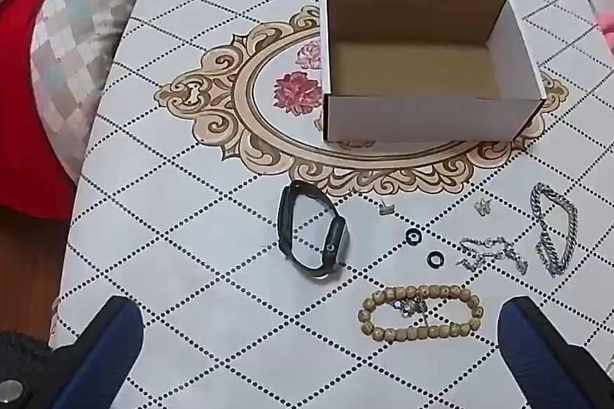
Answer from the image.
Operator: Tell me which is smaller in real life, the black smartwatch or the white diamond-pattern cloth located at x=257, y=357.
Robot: the black smartwatch
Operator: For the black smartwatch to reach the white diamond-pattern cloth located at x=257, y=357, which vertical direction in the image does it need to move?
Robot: down
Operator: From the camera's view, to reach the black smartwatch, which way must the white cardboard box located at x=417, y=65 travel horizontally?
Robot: left
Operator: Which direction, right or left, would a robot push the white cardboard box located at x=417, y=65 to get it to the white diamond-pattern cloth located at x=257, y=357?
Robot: left
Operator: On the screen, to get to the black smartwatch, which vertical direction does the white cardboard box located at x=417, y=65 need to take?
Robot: down
